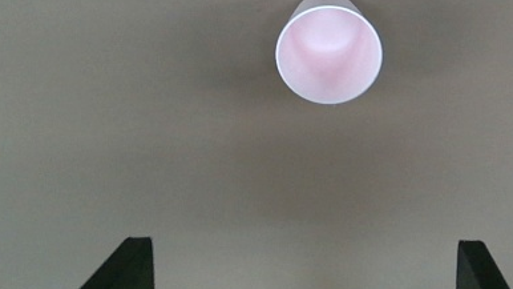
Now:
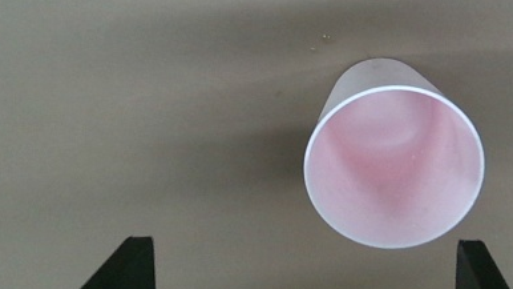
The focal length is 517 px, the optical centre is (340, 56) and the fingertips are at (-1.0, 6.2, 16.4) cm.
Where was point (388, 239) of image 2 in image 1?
[326, 99]
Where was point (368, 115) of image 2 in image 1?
[317, 27]
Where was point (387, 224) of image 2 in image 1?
[326, 91]
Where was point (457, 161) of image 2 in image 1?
[370, 56]
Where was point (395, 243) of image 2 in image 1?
[330, 100]
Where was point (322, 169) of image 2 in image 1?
[286, 56]
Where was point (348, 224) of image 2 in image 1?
[302, 89]
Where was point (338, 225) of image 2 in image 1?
[296, 88]
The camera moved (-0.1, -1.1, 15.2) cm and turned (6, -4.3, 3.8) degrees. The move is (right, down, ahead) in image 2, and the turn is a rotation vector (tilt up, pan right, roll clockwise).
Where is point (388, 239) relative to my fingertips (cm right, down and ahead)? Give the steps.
In image 1: (326, 99)
Lens distortion: small
Without the rotation = (326, 99) rotated by (-6, 4.3, -3.8) degrees = (370, 154)
Shift in y = 154 − 239 = -85 px
Pixels from centre = 154 − 56 = 98 px
Depth = (focal length × move down − pixels from centre × move ahead) / shift = (517 × (-1.1) − 98 × 15.2) / (-85) = (-568.7 − 1489.6) / (-85) = -2058.3 / (-85) = 24.2 cm
Right of the camera = (x − centre x) × depth / focal length = (388 − 340) × 24.2 / 517 = 2.2 cm
Down from the camera = (y − centre y) × depth / focal length = (239 − 56) × 24.2 / 517 = 8.6 cm
From the fingertips = (right, down, depth) − fingertips = (2.2, 8.6, 24.2) − (-1.0, 6.2, 16.4) = (3.2, 2.4, 7.8) cm
Between the fingers? no
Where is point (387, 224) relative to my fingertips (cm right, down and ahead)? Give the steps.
In image 1: (326, 91)
Lens distortion: small
Without the rotation = (326, 91) rotated by (-6, 4.3, -3.8) degrees = (369, 146)
Shift in y = 146 − 224 = -78 px
Pixels from centre = 146 − 56 = 90 px
Depth = (focal length × move down − pixels from centre × move ahead) / shift = (517 × (-1.1) − 90 × 15.2) / (-78) = (-568.7 − 1368) / (-78) = -1936.7 / (-78) = 24.8 cm
Right of the camera = (x − centre x) × depth / focal length = (387 − 340) × 24.8 / 517 = 2.3 cm
Down from the camera = (y − centre y) × depth / focal length = (224 − 56) × 24.8 / 517 = 8.1 cm
From the fingertips = (right, down, depth) − fingertips = (2.3, 8.1, 24.8) − (-1.0, 6.2, 16.4) = (3.3, 1.9, 8.4) cm
Between the fingers? no
